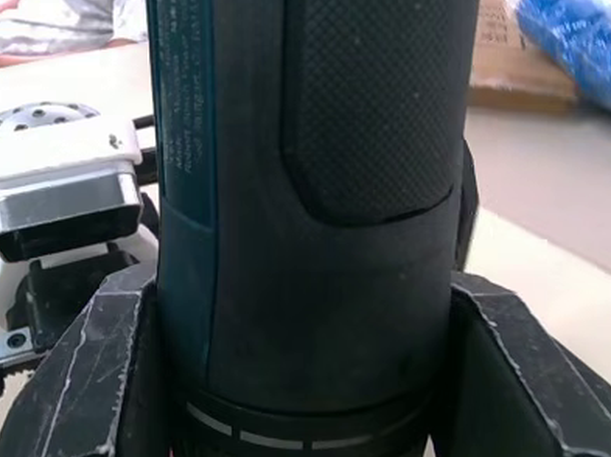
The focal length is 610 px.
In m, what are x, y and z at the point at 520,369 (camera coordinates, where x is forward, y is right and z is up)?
(0.067, 0.022, -0.015)

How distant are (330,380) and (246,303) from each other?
13 mm

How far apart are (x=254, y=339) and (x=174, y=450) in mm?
28

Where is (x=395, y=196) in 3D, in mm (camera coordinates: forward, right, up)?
(64, 9, 3)

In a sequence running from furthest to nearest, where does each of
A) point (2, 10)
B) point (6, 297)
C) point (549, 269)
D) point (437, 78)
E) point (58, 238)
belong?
1. point (2, 10)
2. point (549, 269)
3. point (6, 297)
4. point (58, 238)
5. point (437, 78)

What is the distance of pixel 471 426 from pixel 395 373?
1.1cm

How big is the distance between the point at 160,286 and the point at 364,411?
0.094ft

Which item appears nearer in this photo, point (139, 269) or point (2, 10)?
point (139, 269)

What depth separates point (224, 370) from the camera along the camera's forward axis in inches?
2.80

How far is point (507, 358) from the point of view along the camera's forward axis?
69 mm

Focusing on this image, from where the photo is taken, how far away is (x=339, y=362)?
6.9cm

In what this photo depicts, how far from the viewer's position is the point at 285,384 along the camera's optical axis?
0.070 m

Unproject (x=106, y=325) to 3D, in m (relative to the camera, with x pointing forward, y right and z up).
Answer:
(0.071, -0.024, -0.011)

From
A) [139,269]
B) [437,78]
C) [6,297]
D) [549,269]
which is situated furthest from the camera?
[549,269]

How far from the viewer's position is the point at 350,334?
0.224 ft

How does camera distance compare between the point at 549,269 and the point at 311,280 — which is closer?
the point at 311,280

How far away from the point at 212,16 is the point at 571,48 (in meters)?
0.527

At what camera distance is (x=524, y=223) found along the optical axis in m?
0.389

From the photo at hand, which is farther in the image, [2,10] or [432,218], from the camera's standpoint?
[2,10]

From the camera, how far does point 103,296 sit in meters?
0.077

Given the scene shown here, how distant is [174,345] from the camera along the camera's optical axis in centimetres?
7.5

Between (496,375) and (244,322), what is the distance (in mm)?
28

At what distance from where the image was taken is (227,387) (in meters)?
0.072
